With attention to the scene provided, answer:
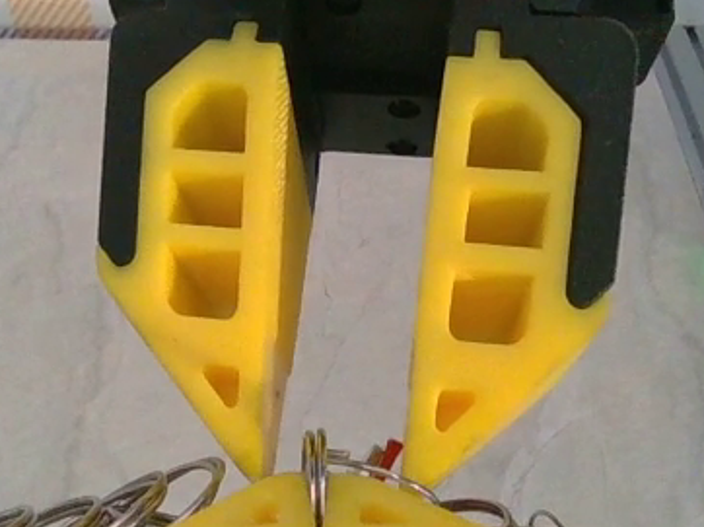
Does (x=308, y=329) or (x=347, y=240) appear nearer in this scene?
(x=308, y=329)

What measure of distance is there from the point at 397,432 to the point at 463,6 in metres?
0.325

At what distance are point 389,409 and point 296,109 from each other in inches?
12.33

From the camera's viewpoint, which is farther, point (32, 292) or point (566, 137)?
point (32, 292)

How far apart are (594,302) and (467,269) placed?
0.017 meters

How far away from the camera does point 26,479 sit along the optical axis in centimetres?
38.9

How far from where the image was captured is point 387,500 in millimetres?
84

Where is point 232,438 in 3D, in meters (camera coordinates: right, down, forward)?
(-0.017, 0.024, 0.107)

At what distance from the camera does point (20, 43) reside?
71.3 centimetres

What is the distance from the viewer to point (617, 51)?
0.105m

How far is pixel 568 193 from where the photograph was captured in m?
0.104

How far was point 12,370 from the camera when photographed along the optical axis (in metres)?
0.438

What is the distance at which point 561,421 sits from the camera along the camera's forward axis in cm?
41.0

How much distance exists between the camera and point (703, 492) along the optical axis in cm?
38.0

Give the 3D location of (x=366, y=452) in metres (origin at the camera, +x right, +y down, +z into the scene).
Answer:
(0.007, 0.096, 0.396)

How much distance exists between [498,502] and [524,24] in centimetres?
31.8
